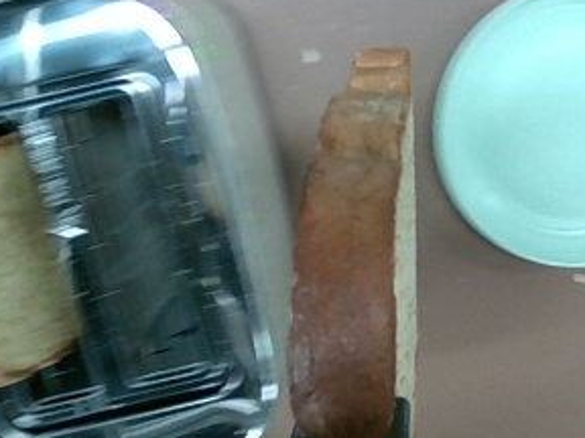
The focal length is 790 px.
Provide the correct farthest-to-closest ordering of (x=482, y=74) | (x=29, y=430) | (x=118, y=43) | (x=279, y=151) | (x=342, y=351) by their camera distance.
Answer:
(x=279, y=151), (x=482, y=74), (x=29, y=430), (x=118, y=43), (x=342, y=351)

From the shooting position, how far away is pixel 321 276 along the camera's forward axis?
13.7 cm

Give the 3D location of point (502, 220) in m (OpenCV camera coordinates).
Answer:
(0.148, 0.001, 0.542)

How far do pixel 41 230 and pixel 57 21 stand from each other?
0.102 meters

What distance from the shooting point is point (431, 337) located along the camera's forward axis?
0.583 meters

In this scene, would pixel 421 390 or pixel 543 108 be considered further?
pixel 421 390

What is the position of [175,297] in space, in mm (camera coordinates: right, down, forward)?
(-55, 37, 398)

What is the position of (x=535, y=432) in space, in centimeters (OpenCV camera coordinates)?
(18.6, 16.4, 59.8)

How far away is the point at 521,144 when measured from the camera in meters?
0.533

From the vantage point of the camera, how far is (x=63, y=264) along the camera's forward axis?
398 millimetres

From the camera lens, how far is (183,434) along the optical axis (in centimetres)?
41.1

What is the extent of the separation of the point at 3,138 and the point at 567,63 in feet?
1.161

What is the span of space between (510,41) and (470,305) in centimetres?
19.5

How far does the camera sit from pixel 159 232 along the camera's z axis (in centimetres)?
39.3

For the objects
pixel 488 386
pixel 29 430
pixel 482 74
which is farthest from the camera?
pixel 488 386

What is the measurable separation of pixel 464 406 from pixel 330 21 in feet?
0.994

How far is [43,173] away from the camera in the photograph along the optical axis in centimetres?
38.1

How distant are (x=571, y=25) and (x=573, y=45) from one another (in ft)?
0.046

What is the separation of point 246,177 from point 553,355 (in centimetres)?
30.0

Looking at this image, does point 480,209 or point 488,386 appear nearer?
point 480,209

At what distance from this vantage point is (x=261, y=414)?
0.409 m

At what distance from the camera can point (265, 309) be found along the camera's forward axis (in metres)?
0.402

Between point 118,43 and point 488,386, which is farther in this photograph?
point 488,386
